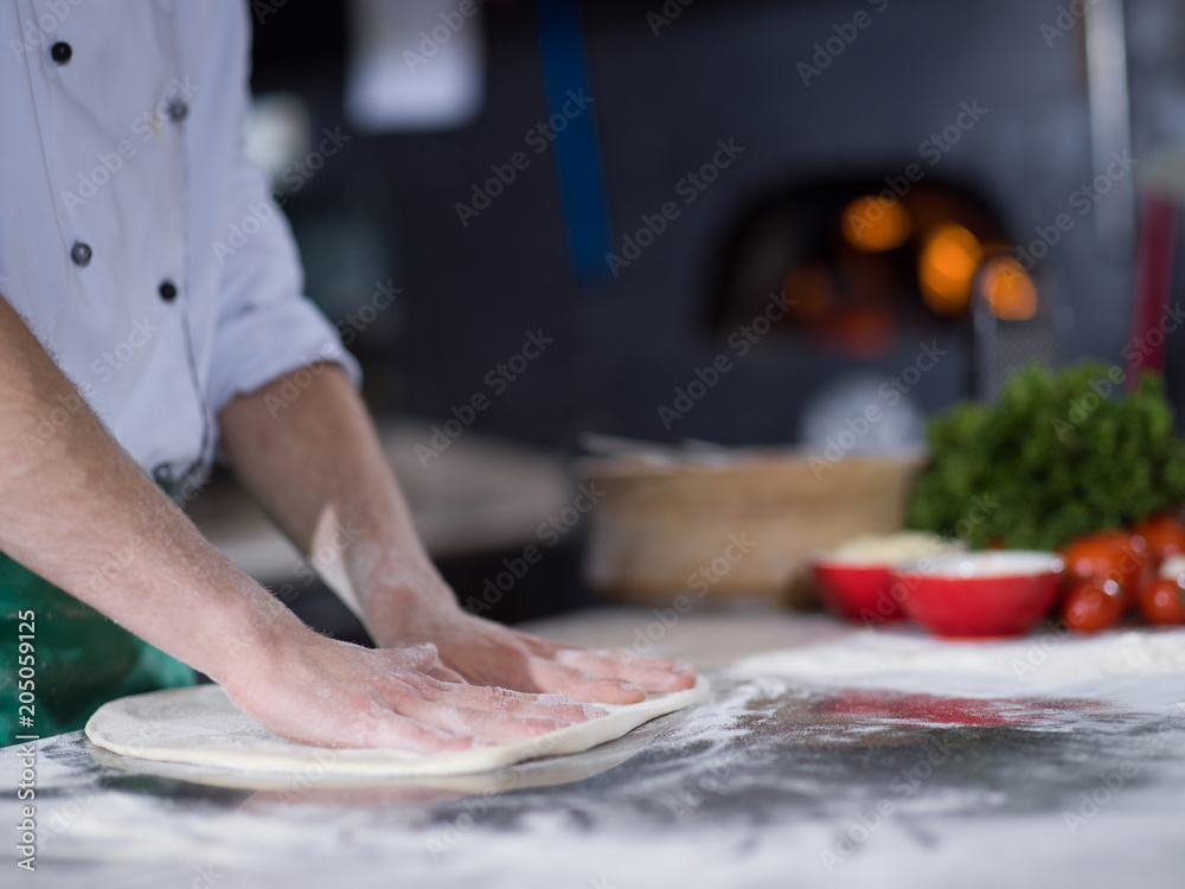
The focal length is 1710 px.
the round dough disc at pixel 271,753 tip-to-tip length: 330 millimeters
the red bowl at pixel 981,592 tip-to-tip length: 107 millimeters
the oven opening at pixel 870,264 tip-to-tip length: 584 millimeters
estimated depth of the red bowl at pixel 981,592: 1156 millimeters
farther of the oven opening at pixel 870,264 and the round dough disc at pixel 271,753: the oven opening
